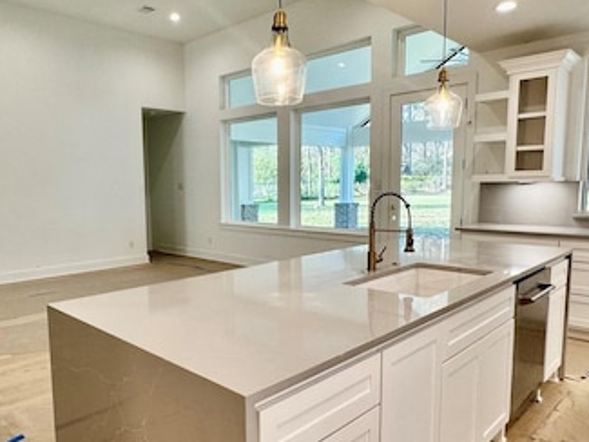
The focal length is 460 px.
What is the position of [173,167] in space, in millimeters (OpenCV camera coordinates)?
(-2248, -942, 8130)

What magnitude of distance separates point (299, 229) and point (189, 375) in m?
5.43

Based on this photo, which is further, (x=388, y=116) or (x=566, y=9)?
(x=388, y=116)

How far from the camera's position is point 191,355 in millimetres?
1145

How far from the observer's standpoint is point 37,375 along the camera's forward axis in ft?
9.55

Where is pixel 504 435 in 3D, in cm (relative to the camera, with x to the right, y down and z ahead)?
(105, 112, 249)

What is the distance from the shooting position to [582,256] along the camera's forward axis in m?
3.97

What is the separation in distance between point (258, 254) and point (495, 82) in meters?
3.79

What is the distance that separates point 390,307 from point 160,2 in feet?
18.3

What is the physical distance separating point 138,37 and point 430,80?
4.48 metres

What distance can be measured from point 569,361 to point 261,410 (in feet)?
11.2

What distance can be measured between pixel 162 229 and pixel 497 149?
588cm

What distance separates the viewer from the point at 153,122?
27.7 ft

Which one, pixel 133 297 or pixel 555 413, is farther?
pixel 555 413

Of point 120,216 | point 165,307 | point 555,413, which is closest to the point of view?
point 165,307

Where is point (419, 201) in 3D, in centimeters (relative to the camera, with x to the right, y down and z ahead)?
(137, -20, 553)

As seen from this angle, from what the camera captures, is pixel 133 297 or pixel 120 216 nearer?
pixel 133 297

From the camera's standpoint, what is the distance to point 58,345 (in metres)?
1.54

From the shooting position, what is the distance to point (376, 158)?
5.67 metres

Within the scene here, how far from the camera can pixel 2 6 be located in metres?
5.53

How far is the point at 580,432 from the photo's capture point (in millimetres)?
2606

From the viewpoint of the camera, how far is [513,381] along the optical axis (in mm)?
2417

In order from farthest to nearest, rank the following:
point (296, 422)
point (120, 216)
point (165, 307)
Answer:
point (120, 216) → point (165, 307) → point (296, 422)
